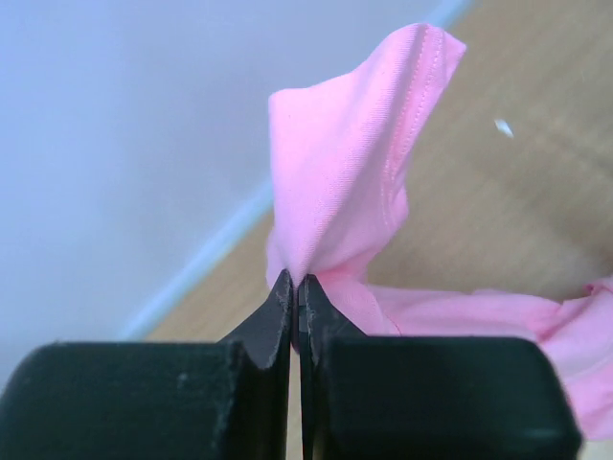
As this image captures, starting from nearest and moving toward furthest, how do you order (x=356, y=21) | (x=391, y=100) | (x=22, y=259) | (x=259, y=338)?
(x=259, y=338) → (x=391, y=100) → (x=22, y=259) → (x=356, y=21)

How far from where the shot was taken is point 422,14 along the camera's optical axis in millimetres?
605

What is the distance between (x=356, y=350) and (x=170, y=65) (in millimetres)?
459

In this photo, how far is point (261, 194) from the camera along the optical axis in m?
0.657

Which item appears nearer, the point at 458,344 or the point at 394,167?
the point at 458,344

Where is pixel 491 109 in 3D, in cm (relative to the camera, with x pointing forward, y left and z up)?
(53.7, -26.6, 17.6)

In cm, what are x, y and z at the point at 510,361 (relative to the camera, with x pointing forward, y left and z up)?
(3.3, -1.8, -1.2)

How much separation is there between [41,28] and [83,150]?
0.432 feet

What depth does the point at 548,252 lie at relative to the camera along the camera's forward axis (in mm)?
457

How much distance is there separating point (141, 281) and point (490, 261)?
542 mm

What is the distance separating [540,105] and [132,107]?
1.730 ft

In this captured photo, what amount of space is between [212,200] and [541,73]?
52.0cm

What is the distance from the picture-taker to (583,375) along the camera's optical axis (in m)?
0.378

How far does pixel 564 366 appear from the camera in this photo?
379mm

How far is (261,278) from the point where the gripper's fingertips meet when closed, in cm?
47.0

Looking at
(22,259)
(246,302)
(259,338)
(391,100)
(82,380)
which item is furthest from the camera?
(246,302)

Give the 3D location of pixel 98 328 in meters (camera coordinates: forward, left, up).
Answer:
(0.653, 0.366, -0.168)

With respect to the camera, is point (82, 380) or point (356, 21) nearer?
point (82, 380)

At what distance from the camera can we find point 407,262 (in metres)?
0.523

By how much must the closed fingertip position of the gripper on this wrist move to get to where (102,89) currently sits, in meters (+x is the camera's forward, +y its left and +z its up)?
(0.242, 0.213, 0.168)

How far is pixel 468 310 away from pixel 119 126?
46.0cm

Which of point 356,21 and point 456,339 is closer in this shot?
point 456,339

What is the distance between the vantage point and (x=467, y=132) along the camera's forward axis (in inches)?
21.33

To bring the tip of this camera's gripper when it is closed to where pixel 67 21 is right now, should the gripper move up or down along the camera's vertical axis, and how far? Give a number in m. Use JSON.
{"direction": "up", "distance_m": 0.208}

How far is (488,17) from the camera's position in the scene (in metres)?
0.581

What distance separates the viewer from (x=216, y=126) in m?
0.514

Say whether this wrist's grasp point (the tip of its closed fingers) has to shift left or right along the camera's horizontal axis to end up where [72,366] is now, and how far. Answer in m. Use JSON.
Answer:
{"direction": "left", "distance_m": 0.017}
